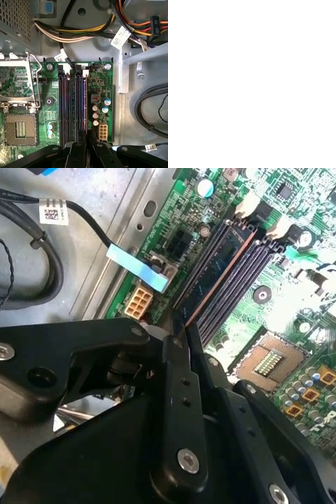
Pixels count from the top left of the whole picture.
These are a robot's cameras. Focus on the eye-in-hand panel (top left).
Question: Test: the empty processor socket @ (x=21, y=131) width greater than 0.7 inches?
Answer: yes

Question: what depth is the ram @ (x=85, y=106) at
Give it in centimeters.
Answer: I'd estimate 16.5 centimeters.

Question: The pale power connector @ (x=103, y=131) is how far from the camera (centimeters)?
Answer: Looks like 17.6 centimeters.

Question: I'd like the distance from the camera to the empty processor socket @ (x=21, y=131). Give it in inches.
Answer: About 7.4 inches from the camera.

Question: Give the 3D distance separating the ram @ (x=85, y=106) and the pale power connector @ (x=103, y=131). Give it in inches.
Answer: I get 1.6 inches.

